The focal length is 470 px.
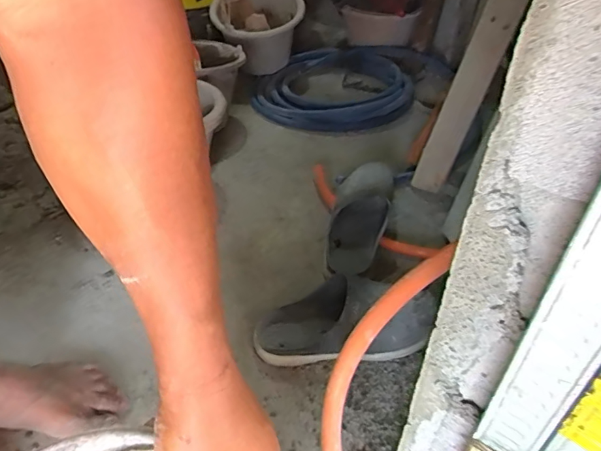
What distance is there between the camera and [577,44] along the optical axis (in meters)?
0.180

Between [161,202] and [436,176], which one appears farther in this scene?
[436,176]

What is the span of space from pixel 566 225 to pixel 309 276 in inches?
20.12

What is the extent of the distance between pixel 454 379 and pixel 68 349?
0.538m

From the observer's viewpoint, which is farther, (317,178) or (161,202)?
(317,178)

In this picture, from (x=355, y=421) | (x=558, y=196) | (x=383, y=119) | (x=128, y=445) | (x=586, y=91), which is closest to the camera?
(x=586, y=91)

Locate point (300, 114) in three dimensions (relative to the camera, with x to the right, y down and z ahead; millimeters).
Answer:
(1, -281, 1192)

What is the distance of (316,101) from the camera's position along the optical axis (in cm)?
121.1

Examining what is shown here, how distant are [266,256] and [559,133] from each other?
24.17 inches

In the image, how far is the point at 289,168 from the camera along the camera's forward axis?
1.011 m

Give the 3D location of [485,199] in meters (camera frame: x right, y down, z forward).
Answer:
(0.094, -0.014, 0.240)

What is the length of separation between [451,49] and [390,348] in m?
0.952

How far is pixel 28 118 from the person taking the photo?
0.222 metres

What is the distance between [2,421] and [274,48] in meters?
1.086

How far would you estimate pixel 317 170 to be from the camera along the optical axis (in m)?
0.965

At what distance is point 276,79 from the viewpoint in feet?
4.115

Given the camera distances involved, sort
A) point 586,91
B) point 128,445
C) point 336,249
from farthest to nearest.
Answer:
point 336,249, point 128,445, point 586,91

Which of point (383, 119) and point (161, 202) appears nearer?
point (161, 202)

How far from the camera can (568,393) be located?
0.809 ft

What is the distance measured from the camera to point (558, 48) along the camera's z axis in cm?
18.6

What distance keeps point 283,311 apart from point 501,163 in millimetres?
493

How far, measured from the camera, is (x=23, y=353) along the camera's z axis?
2.114ft

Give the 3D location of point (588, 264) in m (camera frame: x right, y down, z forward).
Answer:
(0.124, 0.017, 0.203)
